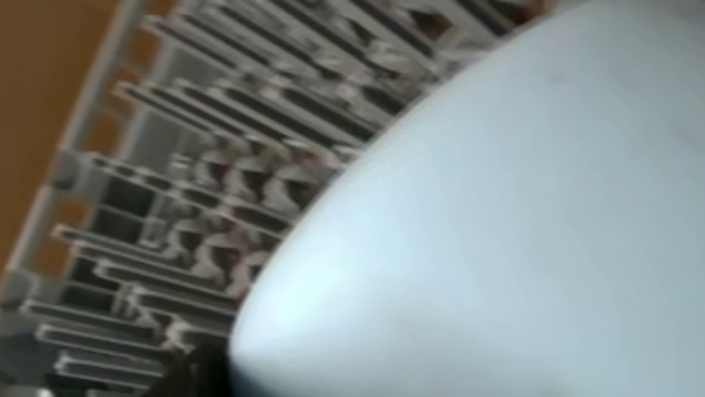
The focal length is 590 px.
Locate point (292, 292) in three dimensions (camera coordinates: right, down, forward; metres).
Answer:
(-0.008, 0.013, 0.081)

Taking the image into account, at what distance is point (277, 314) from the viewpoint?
82mm

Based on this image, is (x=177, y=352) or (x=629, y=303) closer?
(x=629, y=303)

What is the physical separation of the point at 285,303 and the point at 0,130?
23.29 inches

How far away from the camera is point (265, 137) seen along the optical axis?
387mm

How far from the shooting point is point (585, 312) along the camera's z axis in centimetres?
6.7

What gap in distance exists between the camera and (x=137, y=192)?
19.03 inches

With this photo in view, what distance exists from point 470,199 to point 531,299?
0.014 metres

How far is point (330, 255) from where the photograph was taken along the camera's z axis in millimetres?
79

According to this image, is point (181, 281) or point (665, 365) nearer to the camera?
point (665, 365)

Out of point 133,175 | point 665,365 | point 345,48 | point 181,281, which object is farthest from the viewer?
point 133,175

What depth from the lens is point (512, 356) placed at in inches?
2.69

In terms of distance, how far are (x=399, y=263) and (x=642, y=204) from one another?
0.094 feet

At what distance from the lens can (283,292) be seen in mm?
82

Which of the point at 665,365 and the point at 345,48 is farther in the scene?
the point at 345,48

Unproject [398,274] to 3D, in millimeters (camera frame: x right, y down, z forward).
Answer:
(6, 9, 74)

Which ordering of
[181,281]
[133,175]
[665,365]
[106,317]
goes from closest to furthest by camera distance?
[665,365] < [181,281] < [106,317] < [133,175]

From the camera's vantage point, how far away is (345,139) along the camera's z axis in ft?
1.087

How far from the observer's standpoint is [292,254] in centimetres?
8.4

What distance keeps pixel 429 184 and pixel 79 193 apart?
44.0 centimetres

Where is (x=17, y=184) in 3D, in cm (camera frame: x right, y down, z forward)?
(-33.4, -1.4, 58.0)

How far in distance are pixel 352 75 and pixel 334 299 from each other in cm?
28.2
